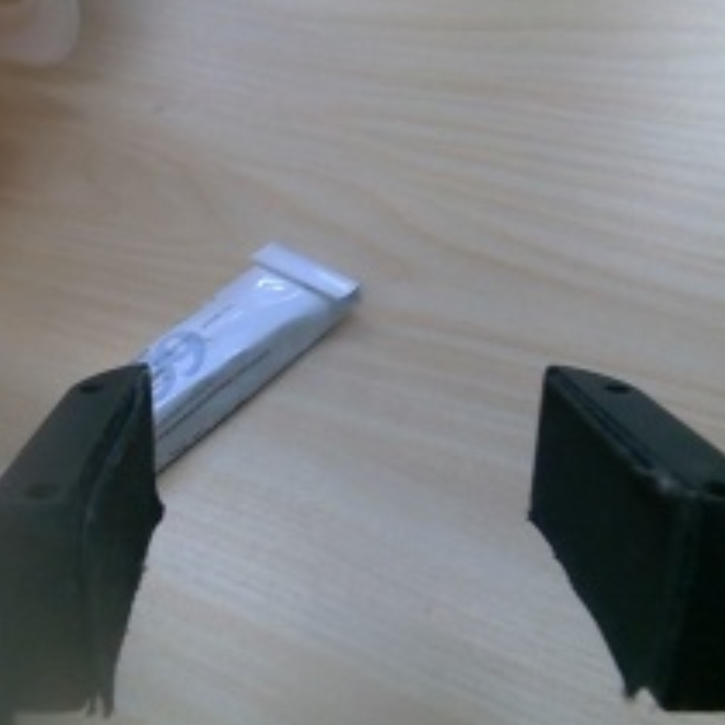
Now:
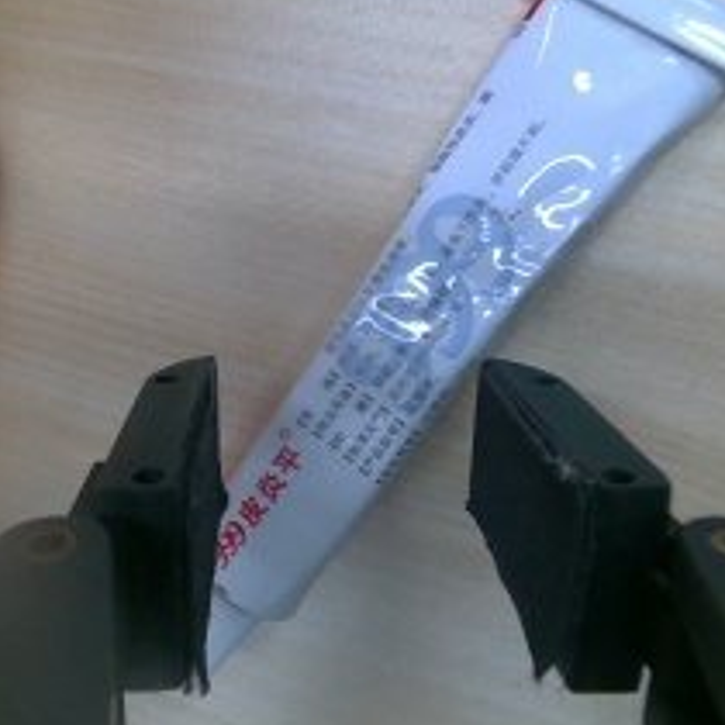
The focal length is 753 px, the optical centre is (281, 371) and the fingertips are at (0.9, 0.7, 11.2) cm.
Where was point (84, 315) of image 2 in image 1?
out of view
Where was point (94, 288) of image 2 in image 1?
out of view
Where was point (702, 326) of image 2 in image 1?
[328, 441]
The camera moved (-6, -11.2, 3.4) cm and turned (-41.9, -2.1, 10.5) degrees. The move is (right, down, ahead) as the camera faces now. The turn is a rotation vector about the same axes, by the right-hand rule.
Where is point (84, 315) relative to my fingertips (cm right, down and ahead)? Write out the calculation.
Same point in image 1: out of view, so can't triangulate
Estimated depth ≈ 14.0 cm
Right of the camera = (x - centre x) × depth / focal length = (84 - 281) × 14.0 / 753 = -3.7 cm
Down from the camera = (y - centre y) × depth / focal length = (315 - 371) × 14.0 / 753 = -1.0 cm
From the fingertips = (right, down, depth) - fingertips = (-3.7, -1.0, 14.0) - (0.9, 0.7, 11.2) = (-4.6, -1.7, 2.8) cm
Between the fingers? no
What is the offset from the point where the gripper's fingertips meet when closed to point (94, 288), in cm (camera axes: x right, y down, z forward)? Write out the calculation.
Same point in image 1: out of view, so can't triangulate
Estimated depth ≈ 13.9 cm
Right of the camera = (x - centre x) × depth / focal length = (94 - 281) × 13.9 / 753 = -3.5 cm
Down from the camera = (y - centre y) × depth / focal length = (288 - 371) × 13.9 / 753 = -1.5 cm
From the fingertips = (right, down, depth) - fingertips = (-3.5, -1.5, 13.9) - (0.9, 0.7, 11.2) = (-4.4, -2.2, 2.7) cm
Between the fingers? no
